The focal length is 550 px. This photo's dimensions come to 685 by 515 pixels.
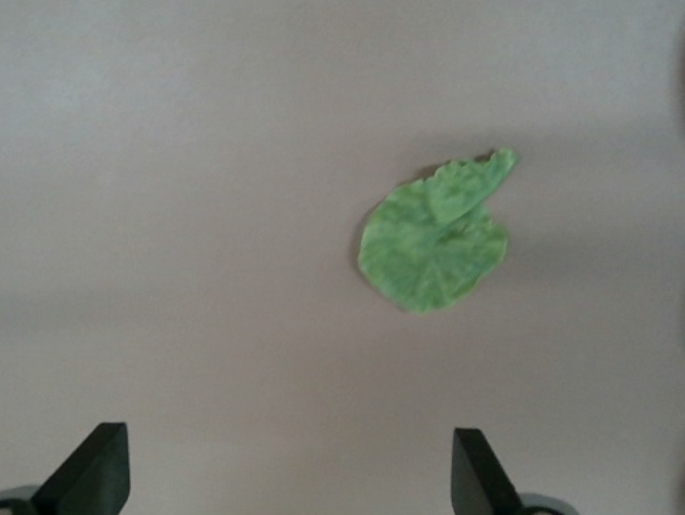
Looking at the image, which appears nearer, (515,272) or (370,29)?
(370,29)

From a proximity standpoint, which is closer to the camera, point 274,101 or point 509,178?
point 274,101

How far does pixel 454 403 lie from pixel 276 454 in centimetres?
16.3

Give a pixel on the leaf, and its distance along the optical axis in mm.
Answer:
(435, 234), 431 mm

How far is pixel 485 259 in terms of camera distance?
0.443 m

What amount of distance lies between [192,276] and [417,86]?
0.229m

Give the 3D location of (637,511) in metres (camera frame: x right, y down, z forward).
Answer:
(0.277, 0.239, 0.527)

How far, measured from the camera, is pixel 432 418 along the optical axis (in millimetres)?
488

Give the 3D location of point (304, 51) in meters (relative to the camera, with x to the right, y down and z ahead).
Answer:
(-0.028, -0.150, 0.397)

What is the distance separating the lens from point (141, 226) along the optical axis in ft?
1.397

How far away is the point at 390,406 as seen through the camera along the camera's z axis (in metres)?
0.482

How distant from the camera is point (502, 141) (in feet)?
1.390

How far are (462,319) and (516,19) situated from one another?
23.5 cm

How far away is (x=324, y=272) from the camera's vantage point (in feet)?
1.459

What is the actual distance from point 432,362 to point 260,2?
12.36 inches

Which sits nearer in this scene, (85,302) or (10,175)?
(10,175)

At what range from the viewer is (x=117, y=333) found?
17.69 inches

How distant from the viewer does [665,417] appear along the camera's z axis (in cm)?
50.0
